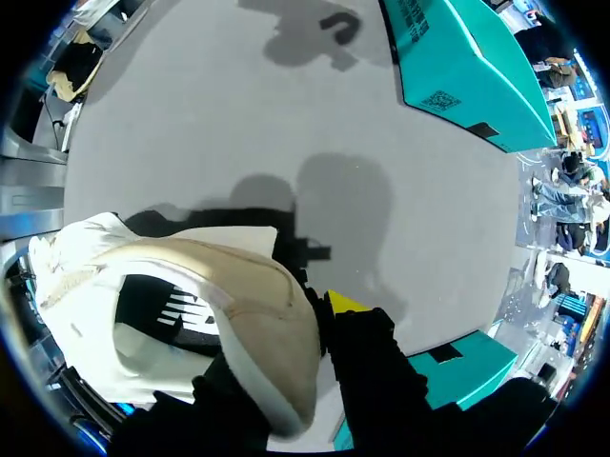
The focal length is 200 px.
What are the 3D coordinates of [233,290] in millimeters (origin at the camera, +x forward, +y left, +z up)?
(69, 28, -27)

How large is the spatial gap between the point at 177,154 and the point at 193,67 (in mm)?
135

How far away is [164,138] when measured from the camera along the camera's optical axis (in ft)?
0.63

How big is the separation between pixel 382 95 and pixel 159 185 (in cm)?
30.7

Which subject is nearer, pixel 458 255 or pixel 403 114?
pixel 403 114

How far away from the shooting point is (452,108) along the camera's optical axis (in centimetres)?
19.1

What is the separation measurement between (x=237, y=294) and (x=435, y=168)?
10.94 inches

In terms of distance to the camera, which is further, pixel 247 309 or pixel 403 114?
pixel 403 114

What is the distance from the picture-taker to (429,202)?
0.779 feet

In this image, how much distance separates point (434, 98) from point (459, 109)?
47mm

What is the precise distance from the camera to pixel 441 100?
0.598ft

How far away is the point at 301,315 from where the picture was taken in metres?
0.08

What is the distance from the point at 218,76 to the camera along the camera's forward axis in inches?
7.62

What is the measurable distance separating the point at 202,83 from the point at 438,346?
0.57 meters

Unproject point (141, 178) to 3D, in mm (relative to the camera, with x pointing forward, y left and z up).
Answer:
(193, 219, 53)

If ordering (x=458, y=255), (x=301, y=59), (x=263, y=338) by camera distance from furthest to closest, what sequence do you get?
(x=458, y=255) → (x=301, y=59) → (x=263, y=338)

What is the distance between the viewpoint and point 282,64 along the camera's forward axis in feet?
0.66

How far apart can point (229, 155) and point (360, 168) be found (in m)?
0.15

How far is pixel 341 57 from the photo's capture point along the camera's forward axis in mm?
208

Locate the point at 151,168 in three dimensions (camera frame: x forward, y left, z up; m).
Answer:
(0.194, 0.202, 0.064)

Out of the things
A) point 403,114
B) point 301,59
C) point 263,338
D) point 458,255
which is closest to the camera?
point 263,338

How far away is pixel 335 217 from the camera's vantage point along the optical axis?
0.738ft
